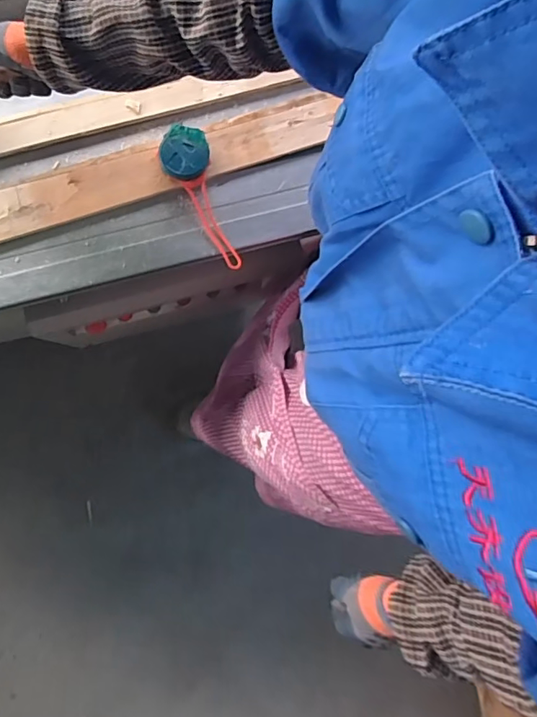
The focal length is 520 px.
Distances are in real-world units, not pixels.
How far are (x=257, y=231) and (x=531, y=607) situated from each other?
48.0 cm

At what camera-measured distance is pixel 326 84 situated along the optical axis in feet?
1.321

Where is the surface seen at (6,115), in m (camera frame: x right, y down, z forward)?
(-0.344, -0.317, 0.578)

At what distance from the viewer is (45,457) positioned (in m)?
1.335

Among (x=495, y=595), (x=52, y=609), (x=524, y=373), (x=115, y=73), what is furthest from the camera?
(x=52, y=609)

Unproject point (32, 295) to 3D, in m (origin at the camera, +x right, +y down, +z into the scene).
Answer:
(-0.288, -0.077, 0.590)

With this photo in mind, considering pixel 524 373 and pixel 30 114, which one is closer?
pixel 524 373

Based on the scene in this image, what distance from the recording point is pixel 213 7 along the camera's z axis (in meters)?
0.369

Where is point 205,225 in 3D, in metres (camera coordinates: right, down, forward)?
(-0.083, -0.172, 0.636)

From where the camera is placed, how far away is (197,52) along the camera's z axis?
402 millimetres

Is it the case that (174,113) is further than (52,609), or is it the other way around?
(52,609)

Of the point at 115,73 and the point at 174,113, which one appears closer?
the point at 115,73

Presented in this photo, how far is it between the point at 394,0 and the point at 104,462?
1282 millimetres

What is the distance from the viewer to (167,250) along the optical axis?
63.1 centimetres

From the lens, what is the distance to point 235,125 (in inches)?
24.94

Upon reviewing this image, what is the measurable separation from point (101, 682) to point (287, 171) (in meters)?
1.353

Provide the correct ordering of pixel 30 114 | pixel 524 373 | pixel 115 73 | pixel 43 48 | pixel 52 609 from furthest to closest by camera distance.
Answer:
pixel 52 609, pixel 30 114, pixel 115 73, pixel 43 48, pixel 524 373

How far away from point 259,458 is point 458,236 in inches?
22.08

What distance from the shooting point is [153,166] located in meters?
0.615

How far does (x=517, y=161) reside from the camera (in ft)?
0.545

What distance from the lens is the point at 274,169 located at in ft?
2.141

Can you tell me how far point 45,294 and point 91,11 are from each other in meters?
0.335

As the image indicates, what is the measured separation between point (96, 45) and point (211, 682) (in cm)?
148.9
